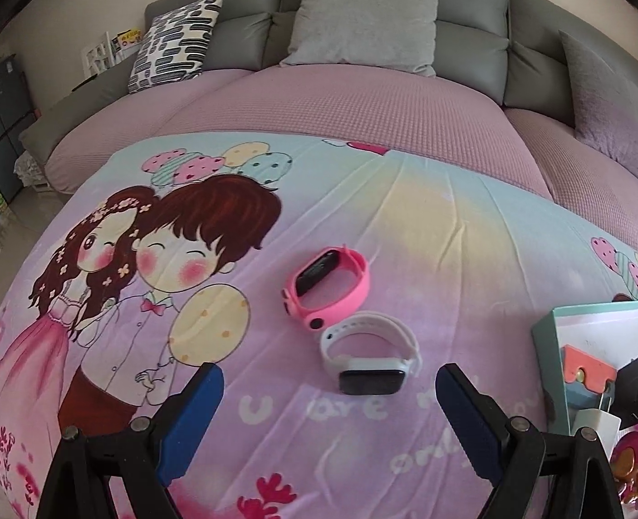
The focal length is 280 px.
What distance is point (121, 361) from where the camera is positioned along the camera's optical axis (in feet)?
0.541

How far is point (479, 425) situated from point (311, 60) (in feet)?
2.591

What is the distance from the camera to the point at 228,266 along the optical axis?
0.209 meters

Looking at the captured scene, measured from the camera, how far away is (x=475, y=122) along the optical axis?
399 mm

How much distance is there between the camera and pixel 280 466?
125mm

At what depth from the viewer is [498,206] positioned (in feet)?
0.805

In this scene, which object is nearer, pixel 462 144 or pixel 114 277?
pixel 114 277

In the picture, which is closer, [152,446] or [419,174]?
[152,446]

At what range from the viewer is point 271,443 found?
0.438 ft

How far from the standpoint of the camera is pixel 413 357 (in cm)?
13.8

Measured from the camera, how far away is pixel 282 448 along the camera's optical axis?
132 millimetres

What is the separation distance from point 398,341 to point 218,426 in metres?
0.122

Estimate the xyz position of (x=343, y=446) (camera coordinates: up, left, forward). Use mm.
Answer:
(-105, -13, 132)

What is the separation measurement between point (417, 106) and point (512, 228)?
30.4cm

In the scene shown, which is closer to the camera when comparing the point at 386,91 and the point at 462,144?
the point at 462,144

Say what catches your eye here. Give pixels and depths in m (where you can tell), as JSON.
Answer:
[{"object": "pink watch", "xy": [330, 288], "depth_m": 0.195}, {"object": "white watch", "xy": [370, 358]}, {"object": "sheet", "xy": [419, 231], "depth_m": 0.224}]

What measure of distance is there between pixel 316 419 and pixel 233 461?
2.25 inches

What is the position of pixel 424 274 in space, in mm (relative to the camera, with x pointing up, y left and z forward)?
(-10, -79, 199)
